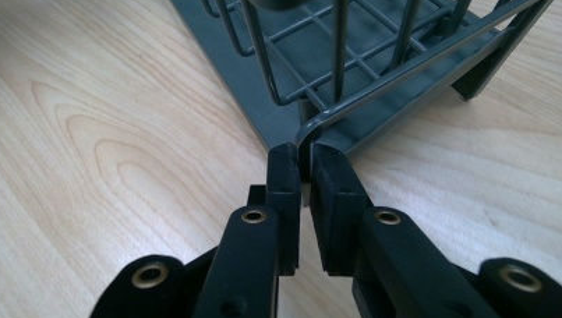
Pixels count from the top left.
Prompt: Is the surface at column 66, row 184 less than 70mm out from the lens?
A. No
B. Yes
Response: A

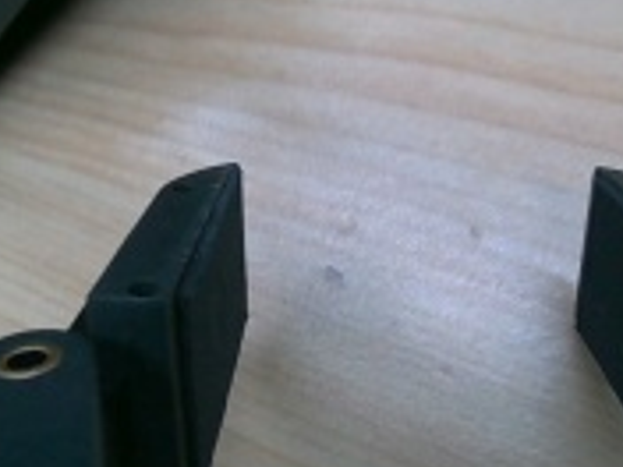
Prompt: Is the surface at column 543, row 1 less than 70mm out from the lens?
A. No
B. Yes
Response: A

